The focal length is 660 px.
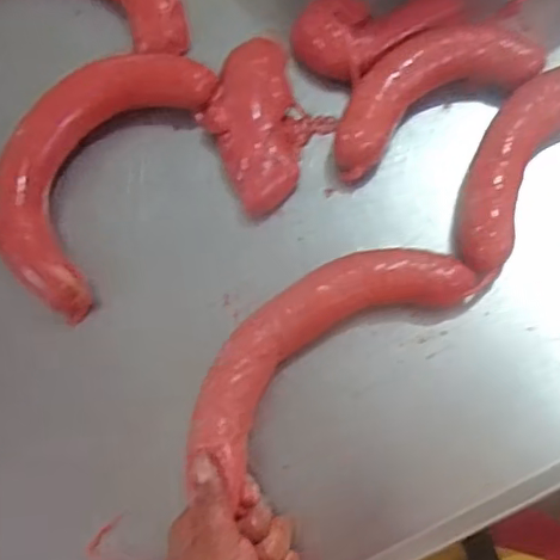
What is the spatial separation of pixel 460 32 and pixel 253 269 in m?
0.235

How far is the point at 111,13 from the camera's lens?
57.4 cm

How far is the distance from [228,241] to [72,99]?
154 mm

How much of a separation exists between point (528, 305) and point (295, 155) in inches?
8.26

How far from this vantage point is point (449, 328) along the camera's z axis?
1.578ft

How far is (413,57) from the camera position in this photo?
0.506 metres

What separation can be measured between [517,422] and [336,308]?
0.521 ft

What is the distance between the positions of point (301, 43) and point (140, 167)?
0.157 meters

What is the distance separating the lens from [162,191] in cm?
52.8

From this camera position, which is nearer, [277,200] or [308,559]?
[308,559]

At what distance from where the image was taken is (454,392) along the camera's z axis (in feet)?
1.569

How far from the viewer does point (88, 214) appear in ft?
1.714

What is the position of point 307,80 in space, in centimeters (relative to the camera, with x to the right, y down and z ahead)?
(2.5, -15.4, 54.5)

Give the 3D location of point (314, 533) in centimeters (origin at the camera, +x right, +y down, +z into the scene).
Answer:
(2.6, 18.3, 46.2)

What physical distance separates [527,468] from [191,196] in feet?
1.062

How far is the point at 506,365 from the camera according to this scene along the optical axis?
0.473 meters

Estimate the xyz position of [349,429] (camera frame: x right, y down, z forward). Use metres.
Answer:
(0.053, 0.111, 0.477)

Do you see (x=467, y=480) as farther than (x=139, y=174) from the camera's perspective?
No

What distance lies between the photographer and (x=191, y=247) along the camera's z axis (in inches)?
20.36

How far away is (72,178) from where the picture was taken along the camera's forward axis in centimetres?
52.6

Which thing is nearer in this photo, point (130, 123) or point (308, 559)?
point (308, 559)
